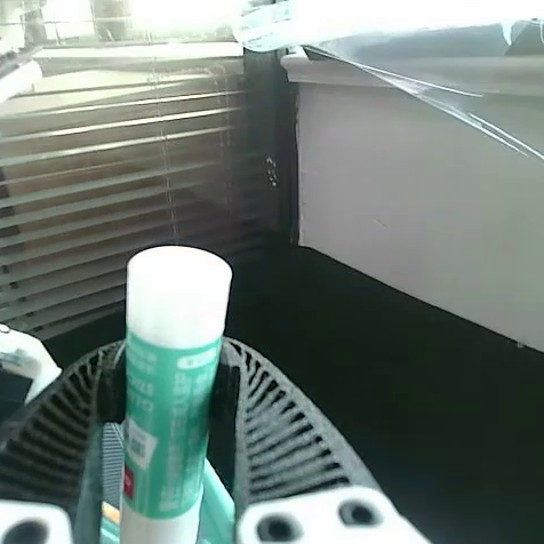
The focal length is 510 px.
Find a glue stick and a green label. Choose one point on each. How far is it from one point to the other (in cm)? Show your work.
Glue stick: at (177, 285), depth ≈ 10.8 cm
Green label: at (169, 380), depth ≈ 11.7 cm
Difference in the image plane ≈ 2.2 cm
Depth difference = 11.7 - 10.8 = 0.9 cm
Straight-line distance = √(difference in the image plane² + depth difference²) = √(2.2² + 0.9²) = 2.4 cm
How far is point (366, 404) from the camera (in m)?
0.515
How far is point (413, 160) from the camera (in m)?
0.579
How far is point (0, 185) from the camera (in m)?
0.622
